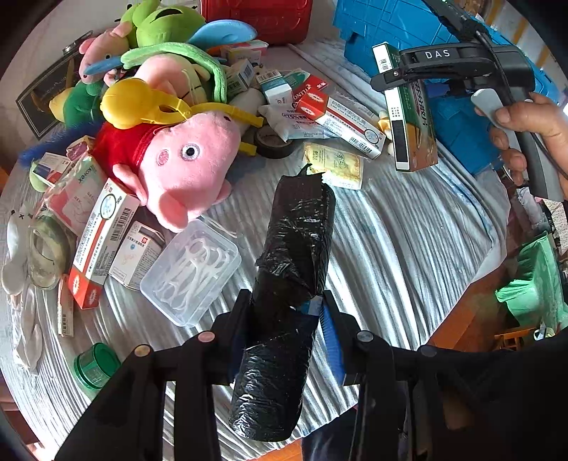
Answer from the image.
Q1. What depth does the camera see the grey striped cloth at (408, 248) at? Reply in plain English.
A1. 22.6 centimetres.

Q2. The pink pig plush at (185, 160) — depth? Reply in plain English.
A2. It's 16.0 centimetres away.

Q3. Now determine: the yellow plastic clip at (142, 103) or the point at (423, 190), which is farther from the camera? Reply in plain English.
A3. That would be the point at (423, 190).

